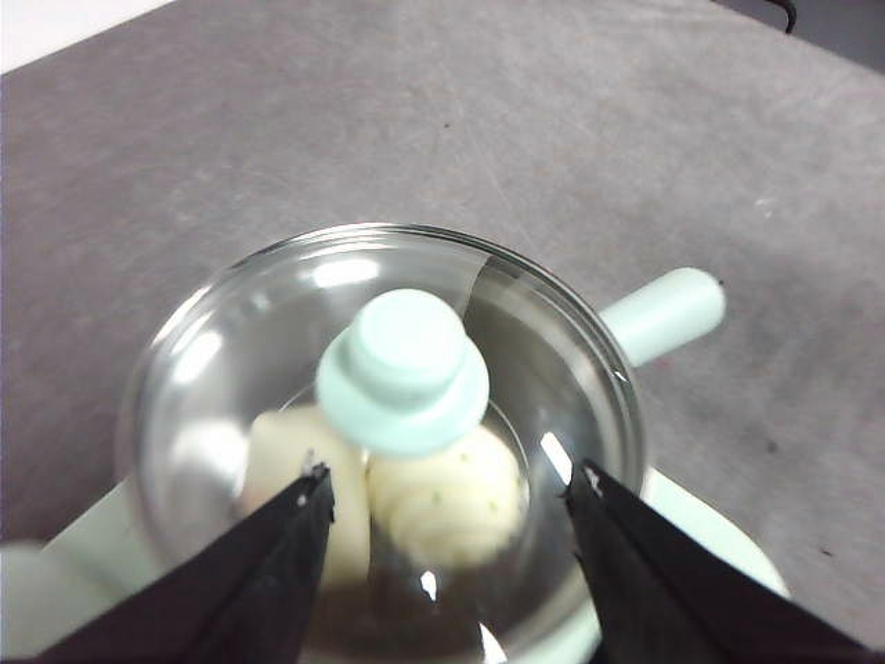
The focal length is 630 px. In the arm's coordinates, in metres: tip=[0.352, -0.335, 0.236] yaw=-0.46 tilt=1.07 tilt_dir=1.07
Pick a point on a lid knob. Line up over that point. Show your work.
Lid knob: pixel (401, 376)
Going straight down, the gripper lands at: (441, 618)
Error right in the picture ≈ -0.013 m
Error up in the picture ≈ 0.036 m
Picture right, in the arm's axes = (cos(yaw), sin(yaw)) = (cos(-0.46), sin(-0.46)) = (0.896, -0.444)
Picture up, in the arm's axes = (-sin(yaw), cos(yaw)) = (0.444, 0.896)
Move = error right * picture right + error up * picture up = -0.013 * (0.896, -0.444) + 0.036 * (0.444, 0.896) = (0.004, 0.038) m
New position = tip + move = (0.352, -0.335) + (0.004, 0.038) = (0.356, -0.297) m
Distance to move = sqrt(0.004^2 + 0.038^2) = 0.038 m
Lined up before the move (within 0.02 m)? 0.038 >= 0.02, so no
